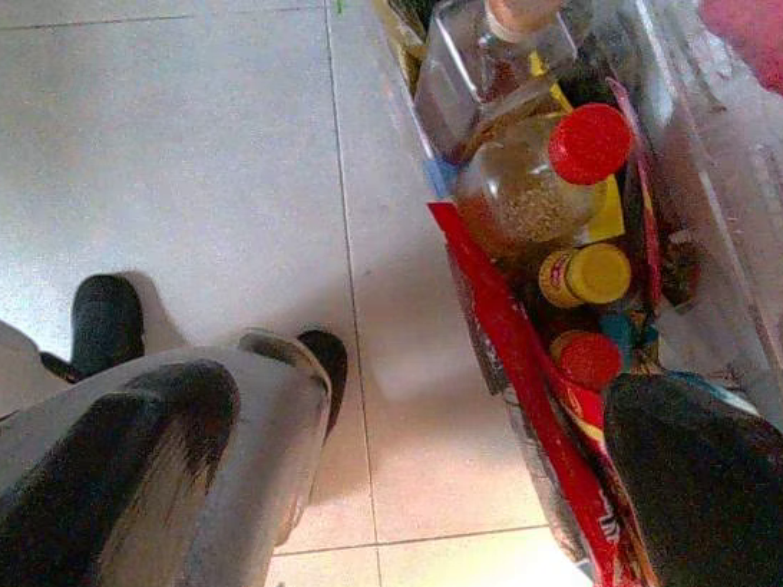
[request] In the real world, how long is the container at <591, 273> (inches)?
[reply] 2.1
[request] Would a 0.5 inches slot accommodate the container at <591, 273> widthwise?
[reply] No.
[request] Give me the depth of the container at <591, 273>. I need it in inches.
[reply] 12.2
